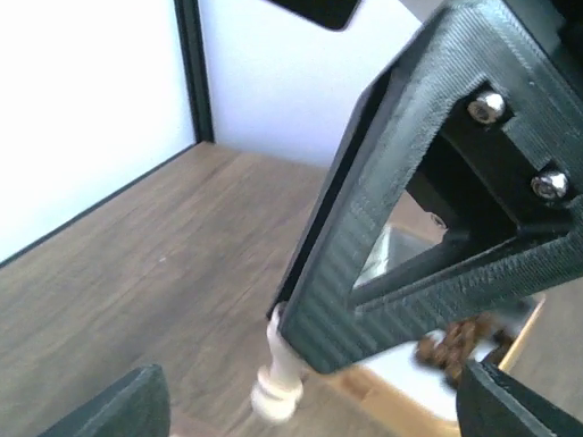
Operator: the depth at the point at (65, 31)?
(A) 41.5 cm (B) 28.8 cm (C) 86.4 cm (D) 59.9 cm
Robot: (D) 59.9 cm
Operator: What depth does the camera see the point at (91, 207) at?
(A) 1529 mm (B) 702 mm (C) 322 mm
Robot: (B) 702 mm
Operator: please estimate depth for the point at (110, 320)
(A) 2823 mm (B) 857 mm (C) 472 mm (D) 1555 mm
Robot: (C) 472 mm
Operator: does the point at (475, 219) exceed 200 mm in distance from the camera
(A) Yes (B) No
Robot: (B) No
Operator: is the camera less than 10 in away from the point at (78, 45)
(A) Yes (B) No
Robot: (B) No
